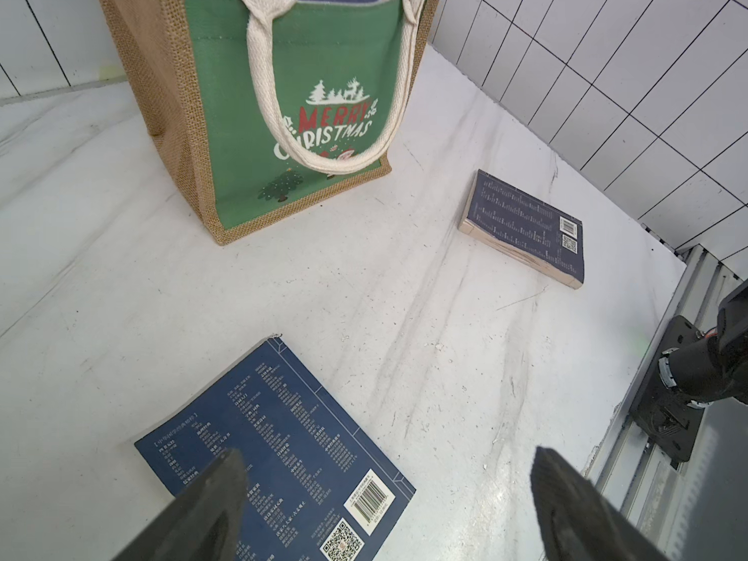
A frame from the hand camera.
Select the object closer to the gripper's fingertips: the navy book @ 330,495 or the dark book @ 507,219. Answer: navy book
Left or right: which way does the dark book @ 507,219 travel to reach the bag @ 272,83 in this shot? Answer: left
If the robot picked up the dark book @ 507,219 and set it down at the bag @ 272,83, would the object move farther from the camera or closer to the camera? Answer: closer
Does the bag @ 272,83 need to move down or up in the image so that it reaches the navy book @ 330,495? Answer: down
